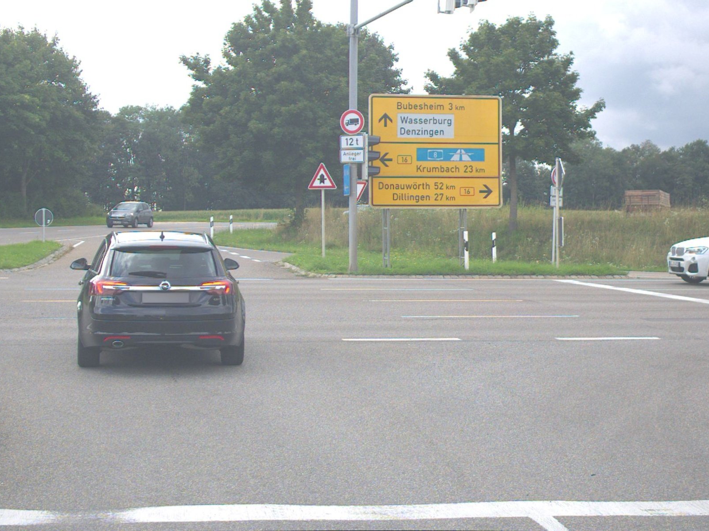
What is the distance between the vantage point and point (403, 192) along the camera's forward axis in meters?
37.8

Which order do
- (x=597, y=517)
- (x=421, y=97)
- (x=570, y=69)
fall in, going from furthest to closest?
(x=570, y=69), (x=421, y=97), (x=597, y=517)

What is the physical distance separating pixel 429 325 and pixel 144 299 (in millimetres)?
7734

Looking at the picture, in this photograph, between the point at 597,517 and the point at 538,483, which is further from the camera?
the point at 538,483

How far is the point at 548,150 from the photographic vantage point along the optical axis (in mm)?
53897

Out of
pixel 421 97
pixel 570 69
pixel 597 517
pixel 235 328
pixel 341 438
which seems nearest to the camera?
pixel 597 517

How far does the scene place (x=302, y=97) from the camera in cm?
6612

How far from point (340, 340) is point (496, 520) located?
11.7 meters

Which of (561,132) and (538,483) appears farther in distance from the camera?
(561,132)

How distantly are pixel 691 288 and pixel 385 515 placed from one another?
25293 millimetres

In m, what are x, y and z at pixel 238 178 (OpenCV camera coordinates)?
(-5.17, -3.84, 67.79)

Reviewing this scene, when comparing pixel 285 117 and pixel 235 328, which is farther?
pixel 285 117

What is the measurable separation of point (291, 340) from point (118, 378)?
4.62 m

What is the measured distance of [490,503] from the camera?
898 centimetres

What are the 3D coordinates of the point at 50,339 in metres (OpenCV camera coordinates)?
(-3.92, 0.95, 19.63)

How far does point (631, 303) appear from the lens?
28.2 m

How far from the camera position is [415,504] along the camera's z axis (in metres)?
8.97

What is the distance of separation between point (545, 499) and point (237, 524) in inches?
79.3

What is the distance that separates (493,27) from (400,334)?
37596 millimetres

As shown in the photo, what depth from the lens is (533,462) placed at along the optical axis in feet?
34.7

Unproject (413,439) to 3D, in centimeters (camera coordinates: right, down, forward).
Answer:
(45, 132, 1164)

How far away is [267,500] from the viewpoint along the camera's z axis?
9010mm

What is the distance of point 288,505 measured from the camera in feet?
29.0
